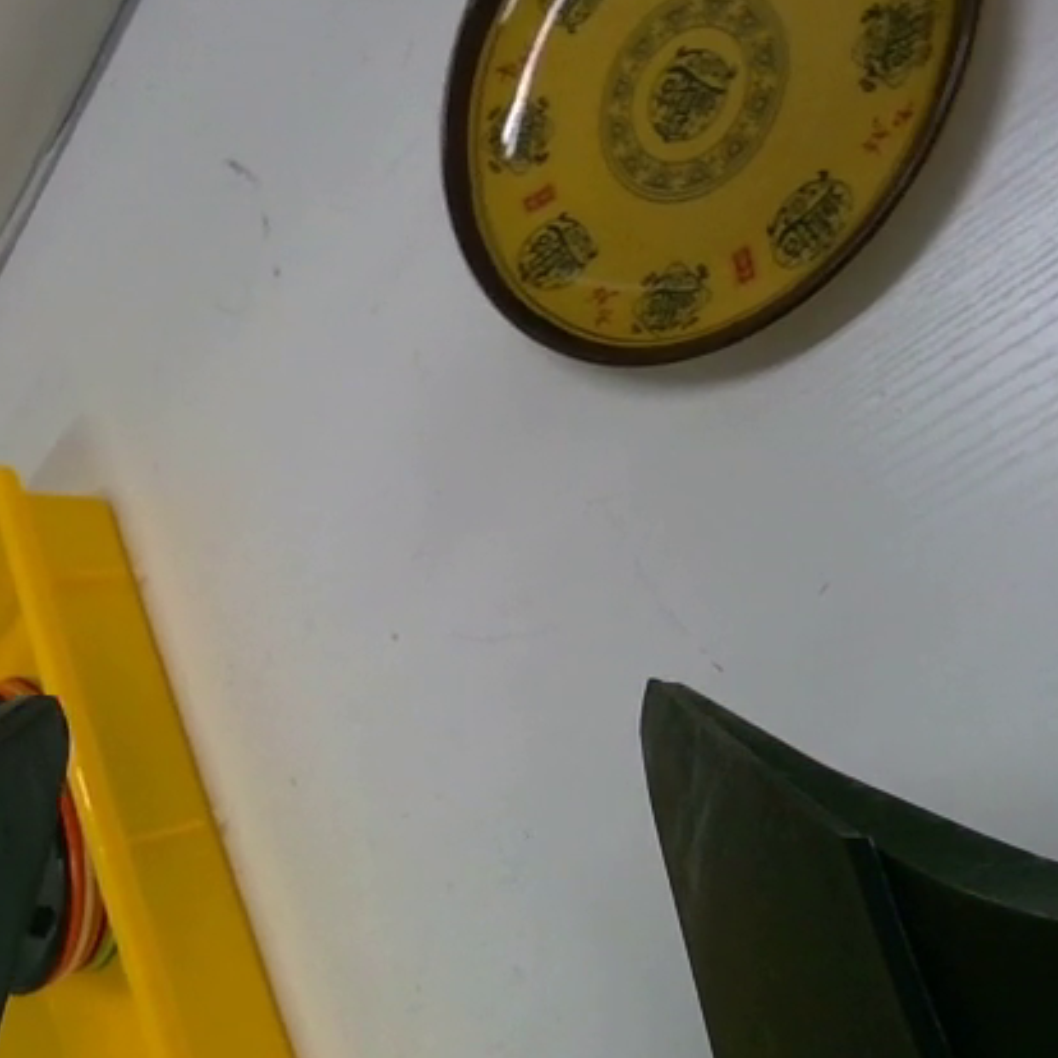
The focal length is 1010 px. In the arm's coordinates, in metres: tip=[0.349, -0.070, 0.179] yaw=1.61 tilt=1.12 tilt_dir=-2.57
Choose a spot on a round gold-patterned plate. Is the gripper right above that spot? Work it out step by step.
Round gold-patterned plate: pixel (681, 136)
Going straight down, the gripper lands at: (806, 655)
Error right in the image ≈ -0.025 m
Error up in the image ≈ 0.135 m
Image right, in the arm's axes = (cos(yaw), sin(yaw)) = (cos(1.61), sin(1.61)) = (-0.039, 0.999)
Image up, in the arm's axes = (-sin(yaw), cos(yaw)) = (-0.999, -0.039)
Move = error right × image right + error up × image up = -0.025 × (-0.039, 0.999) + 0.135 × (-0.999, -0.039) = (-0.134, -0.030) m
Goal = tip + move = (0.349, -0.070) + (-0.134, -0.030) = (0.215, -0.100) m
Length of the move = √((-0.134)² + (-0.030)²) = 0.137 m
Lined up (within 0.02 m)? 0.137 ≥ 0.02, so no
